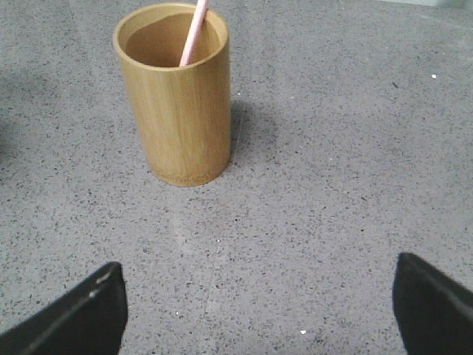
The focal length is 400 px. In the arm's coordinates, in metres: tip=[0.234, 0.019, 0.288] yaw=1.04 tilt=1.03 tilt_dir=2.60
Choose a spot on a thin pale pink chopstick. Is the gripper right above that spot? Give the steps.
Thin pale pink chopstick: pixel (201, 8)
Where the gripper would land: below the image
Gap right in the image ≈ -0.043 m
Gap up in the image ≈ 0.235 m
Image right, in the arm's axes = (cos(yaw), sin(yaw)) = (cos(1.04), sin(1.04)) = (0.506, 0.862)
Image up, in the arm's axes = (-sin(yaw), cos(yaw)) = (-0.862, 0.506)
Move = gap right * image right + gap up * image up = -0.043 * (0.506, 0.862) + 0.235 * (-0.862, 0.506) = (-0.224, 0.082) m
Target = tip + move = (0.234, 0.019) + (-0.224, 0.082) = (0.010, 0.101) m
Distance to move = sqrt((-0.224)^2 + 0.082^2) = 0.239 m
Lined up (within 0.02 m)? 0.239 >= 0.02, so no
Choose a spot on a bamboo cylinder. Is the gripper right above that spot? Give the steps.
Bamboo cylinder: pixel (181, 106)
Where the gripper would land: below the image
Gap right in the image ≈ -0.055 m
Gap up in the image ≈ 0.167 m
Image right, in the arm's axes = (cos(yaw), sin(yaw)) = (cos(1.04), sin(1.04)) = (0.506, 0.862)
Image up, in the arm's axes = (-sin(yaw), cos(yaw)) = (-0.862, 0.506)
Move = gap right * image right + gap up * image up = -0.055 * (0.506, 0.862) + 0.167 * (-0.862, 0.506) = (-0.172, 0.037) m
Target = tip + move = (0.234, 0.019) + (-0.172, 0.037) = (0.062, 0.056) m
Distance to move = sqrt((-0.172)^2 + 0.037^2) = 0.176 m
Lined up (within 0.02 m)? 0.176 >= 0.02, so no
